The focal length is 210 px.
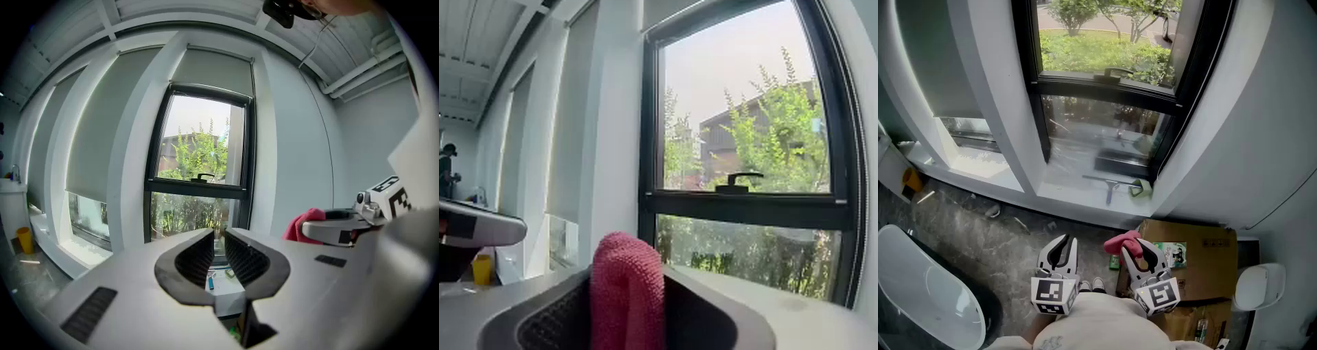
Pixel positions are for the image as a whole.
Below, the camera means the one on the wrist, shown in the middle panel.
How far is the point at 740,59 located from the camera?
79.1 cm

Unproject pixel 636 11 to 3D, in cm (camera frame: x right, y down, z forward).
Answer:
(-9.4, -85.4, 90.2)

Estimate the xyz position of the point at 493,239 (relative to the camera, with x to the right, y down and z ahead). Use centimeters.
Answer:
(-14.3, 5.8, 14.2)

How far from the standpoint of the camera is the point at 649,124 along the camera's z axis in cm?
89.7

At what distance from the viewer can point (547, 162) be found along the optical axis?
4.499 feet

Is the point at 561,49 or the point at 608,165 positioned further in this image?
the point at 561,49

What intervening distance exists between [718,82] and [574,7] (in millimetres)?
1445

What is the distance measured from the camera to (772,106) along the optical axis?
0.719m

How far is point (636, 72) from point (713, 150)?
1.616 feet

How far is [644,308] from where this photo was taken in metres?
0.077

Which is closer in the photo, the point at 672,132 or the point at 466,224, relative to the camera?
the point at 466,224

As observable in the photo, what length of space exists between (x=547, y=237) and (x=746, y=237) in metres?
1.310

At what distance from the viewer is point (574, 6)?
1319 millimetres

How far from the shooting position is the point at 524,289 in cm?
6.3

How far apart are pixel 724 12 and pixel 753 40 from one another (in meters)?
0.165

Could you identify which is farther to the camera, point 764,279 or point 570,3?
point 570,3

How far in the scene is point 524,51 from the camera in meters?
1.914
